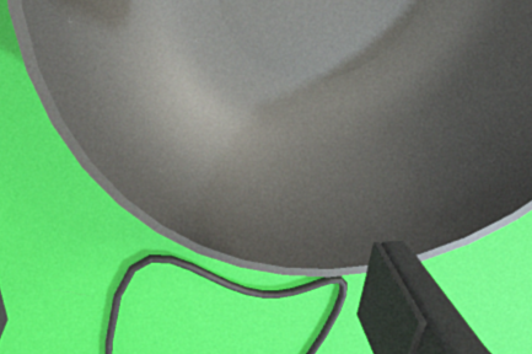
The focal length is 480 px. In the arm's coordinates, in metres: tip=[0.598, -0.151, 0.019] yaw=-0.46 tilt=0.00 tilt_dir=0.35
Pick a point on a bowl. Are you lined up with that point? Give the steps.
Bowl: pixel (309, 58)
Going straight down, the gripper lands at: (182, 175)
Offset right in the image ≈ 0.040 m
Offset up in the image ≈ 0.029 m
Image right, in the arm's axes = (cos(yaw), sin(yaw)) = (cos(-0.46), sin(-0.46)) = (0.896, -0.444)
Image up, in the arm's axes = (-sin(yaw), cos(yaw)) = (0.444, 0.896)
Move = offset right * image right + offset up * image up = 0.040 * (0.896, -0.444) + 0.029 * (0.444, 0.896) = (0.049, 0.008) m
Target = tip + move = (0.598, -0.151) + (0.049, 0.008) = (0.647, -0.143) m
Length of the move = sqrt(0.049^2 + 0.008^2) = 0.050 m
Lined up (within 0.02 m)? 0.050 >= 0.02, so no
